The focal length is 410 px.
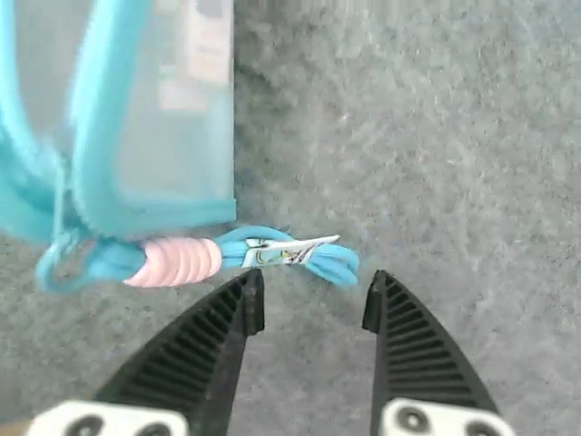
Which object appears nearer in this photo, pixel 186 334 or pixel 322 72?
pixel 186 334

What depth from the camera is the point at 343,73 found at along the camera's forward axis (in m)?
0.219

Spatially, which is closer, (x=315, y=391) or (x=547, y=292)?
(x=315, y=391)

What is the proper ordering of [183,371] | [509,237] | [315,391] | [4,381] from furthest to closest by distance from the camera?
[509,237] > [315,391] > [4,381] > [183,371]

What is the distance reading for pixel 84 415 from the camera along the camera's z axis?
7.2 cm

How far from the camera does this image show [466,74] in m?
0.246

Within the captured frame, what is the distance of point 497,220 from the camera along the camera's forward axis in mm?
252

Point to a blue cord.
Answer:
(336, 264)

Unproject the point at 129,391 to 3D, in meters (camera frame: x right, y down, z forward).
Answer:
(-0.034, 0.034, 0.081)

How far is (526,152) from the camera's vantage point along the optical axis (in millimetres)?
260

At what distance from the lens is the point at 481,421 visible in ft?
0.243

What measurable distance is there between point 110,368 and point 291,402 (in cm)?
8.8

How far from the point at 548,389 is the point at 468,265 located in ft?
0.344

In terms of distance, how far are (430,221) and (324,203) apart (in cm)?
6.7

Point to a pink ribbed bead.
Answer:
[177, 262]

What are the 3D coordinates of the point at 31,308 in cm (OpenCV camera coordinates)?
(-11.4, 3.8, 17.4)

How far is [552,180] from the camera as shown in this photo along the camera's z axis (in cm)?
26.7

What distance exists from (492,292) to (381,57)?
154 millimetres

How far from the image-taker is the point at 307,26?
21.3 centimetres
